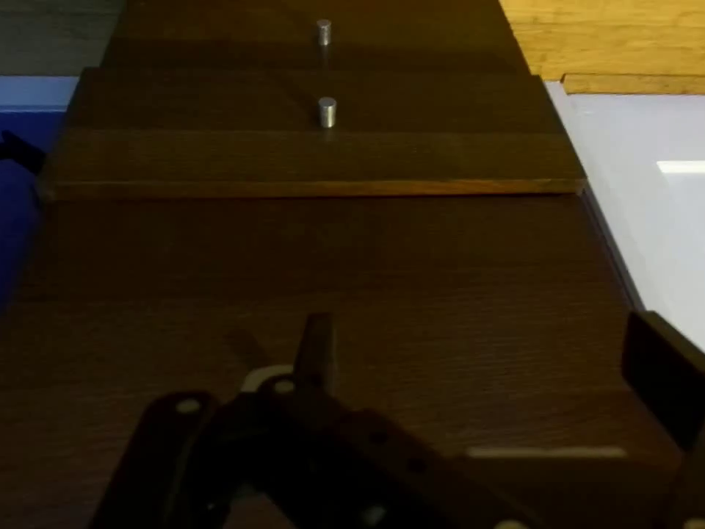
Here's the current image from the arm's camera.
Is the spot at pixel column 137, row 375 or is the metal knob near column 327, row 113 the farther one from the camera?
The metal knob near column 327, row 113

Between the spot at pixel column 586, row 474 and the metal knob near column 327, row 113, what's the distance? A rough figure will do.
13 inches

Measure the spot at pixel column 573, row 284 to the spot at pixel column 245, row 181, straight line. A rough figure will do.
8 inches

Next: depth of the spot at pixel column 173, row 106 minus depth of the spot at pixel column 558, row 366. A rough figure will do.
4 inches

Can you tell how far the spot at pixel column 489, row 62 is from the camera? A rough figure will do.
17 inches

